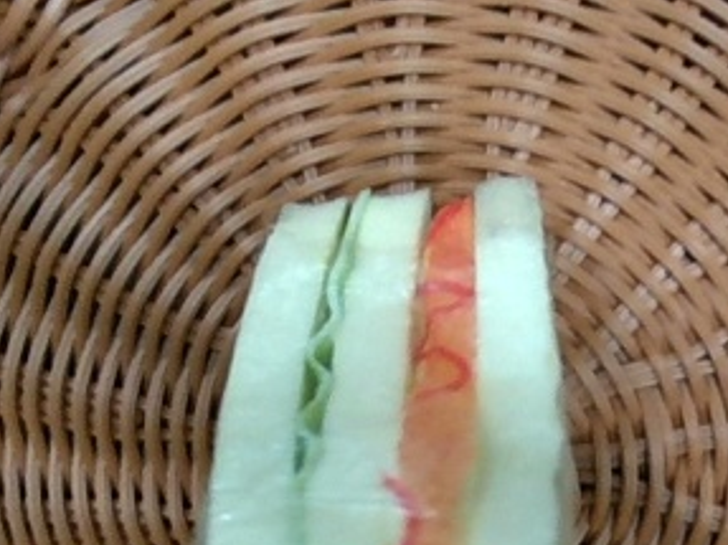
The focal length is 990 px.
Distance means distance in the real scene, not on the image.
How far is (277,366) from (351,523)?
29mm

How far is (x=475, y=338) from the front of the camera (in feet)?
0.457

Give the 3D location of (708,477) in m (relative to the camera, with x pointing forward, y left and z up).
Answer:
(0.183, -0.067, -0.040)

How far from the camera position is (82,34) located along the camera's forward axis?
0.202 meters

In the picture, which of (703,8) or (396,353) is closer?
(396,353)

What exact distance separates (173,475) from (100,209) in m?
0.054

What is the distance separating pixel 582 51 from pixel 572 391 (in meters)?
0.064

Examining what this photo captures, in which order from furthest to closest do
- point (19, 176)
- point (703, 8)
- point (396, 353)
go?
point (19, 176) → point (703, 8) → point (396, 353)

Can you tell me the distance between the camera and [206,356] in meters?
0.203

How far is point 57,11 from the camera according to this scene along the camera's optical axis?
0.198 metres

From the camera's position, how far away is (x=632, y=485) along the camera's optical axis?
185 mm

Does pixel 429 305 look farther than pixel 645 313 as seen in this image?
No

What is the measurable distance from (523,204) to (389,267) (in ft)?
0.086

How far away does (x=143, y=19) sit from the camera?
0.653ft

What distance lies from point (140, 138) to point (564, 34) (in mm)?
82

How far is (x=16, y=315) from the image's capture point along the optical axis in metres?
0.206

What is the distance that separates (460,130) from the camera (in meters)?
0.191

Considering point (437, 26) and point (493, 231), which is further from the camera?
point (437, 26)

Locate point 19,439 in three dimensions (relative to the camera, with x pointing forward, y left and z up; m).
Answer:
(0.207, 0.068, -0.034)

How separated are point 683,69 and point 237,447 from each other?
4.25 inches

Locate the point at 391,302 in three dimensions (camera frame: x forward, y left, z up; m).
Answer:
(0.146, -0.004, -0.005)

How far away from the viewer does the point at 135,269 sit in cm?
20.2

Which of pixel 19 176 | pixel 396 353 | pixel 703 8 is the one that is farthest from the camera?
pixel 19 176
